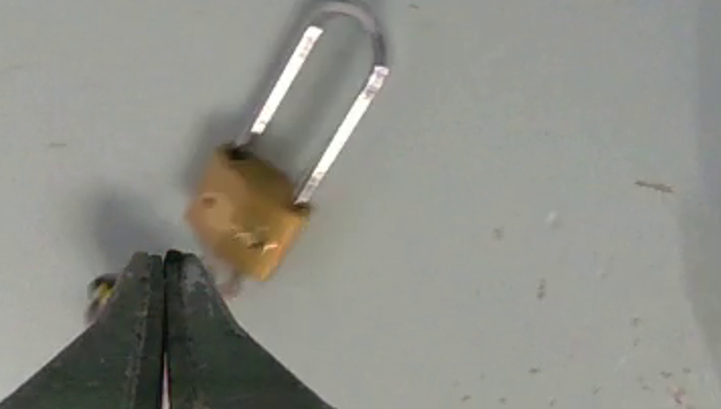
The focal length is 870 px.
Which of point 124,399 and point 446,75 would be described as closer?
point 124,399

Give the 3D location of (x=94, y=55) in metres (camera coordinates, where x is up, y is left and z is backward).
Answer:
(0.042, 0.074, -0.234)

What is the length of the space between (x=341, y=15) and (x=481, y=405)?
113 mm

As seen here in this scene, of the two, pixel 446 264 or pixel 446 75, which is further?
pixel 446 264

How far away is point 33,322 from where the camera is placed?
29.3 cm

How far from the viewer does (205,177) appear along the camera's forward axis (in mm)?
231

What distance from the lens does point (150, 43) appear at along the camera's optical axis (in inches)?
8.95

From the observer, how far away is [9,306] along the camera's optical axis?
0.293 m

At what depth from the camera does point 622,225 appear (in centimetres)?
21.4

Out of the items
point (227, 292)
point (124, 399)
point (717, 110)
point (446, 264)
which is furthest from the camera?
point (227, 292)

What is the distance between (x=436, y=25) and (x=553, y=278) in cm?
6.8

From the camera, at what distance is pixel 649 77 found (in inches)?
7.75

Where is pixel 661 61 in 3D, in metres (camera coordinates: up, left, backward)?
(0.030, -0.060, -0.195)

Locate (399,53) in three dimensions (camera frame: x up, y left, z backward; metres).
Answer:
(0.035, -0.008, -0.209)

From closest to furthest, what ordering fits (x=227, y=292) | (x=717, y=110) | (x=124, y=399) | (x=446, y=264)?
1. (x=124, y=399)
2. (x=717, y=110)
3. (x=446, y=264)
4. (x=227, y=292)

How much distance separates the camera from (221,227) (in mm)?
232

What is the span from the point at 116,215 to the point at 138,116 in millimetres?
36

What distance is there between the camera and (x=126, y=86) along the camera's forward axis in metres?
0.236

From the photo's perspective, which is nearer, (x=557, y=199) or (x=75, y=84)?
(x=557, y=199)

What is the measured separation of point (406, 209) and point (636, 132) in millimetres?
56

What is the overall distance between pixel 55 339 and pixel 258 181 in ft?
0.379

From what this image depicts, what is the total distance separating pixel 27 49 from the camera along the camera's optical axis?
24.0cm

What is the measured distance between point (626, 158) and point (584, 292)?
1.42 inches
